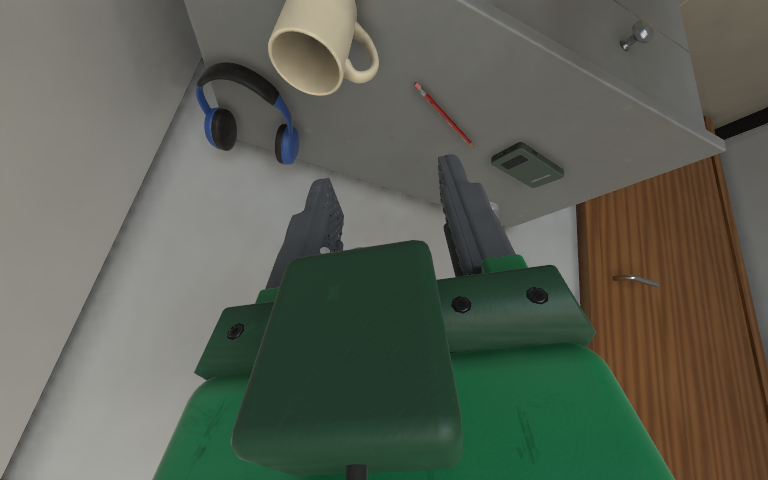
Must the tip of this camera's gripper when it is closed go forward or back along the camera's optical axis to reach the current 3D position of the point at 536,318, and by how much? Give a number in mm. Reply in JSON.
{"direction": "back", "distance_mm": 94}

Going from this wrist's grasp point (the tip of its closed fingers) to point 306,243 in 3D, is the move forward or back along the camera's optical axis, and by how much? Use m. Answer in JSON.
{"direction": "back", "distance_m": 0.042}

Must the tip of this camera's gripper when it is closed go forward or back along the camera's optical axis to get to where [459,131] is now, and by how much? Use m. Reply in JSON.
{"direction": "forward", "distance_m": 0.324}

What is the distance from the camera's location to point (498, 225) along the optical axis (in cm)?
9.8

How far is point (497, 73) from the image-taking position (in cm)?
37.3

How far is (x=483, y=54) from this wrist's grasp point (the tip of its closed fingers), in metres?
0.311

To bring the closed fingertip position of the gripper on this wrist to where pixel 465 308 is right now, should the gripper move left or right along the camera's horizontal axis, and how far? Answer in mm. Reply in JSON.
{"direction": "right", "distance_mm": 18}

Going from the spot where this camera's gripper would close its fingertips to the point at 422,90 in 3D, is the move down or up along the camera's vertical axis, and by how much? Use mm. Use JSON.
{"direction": "up", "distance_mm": 194}

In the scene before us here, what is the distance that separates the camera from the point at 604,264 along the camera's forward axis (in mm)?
927

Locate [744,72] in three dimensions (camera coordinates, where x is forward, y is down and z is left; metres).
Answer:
(1.202, -0.729, -1.569)

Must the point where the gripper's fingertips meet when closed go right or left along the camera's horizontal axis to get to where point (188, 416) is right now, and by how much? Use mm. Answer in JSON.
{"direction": "left", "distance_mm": 45}

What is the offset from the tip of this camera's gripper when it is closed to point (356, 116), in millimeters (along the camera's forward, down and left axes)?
(340, -193, 51)

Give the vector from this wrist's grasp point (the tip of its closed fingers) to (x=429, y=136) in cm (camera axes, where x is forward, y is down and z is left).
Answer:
(35.8, -16.4, -8.3)

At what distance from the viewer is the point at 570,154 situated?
49.8cm

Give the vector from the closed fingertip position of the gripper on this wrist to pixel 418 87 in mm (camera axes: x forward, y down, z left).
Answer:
(251, -196, -49)

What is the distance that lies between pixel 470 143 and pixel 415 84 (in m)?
0.159

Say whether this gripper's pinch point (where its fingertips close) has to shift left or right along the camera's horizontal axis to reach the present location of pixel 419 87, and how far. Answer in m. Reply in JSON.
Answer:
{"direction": "right", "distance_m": 0.051}

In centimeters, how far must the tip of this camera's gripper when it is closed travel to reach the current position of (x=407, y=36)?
29.6

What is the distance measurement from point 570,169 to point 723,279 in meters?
1.251
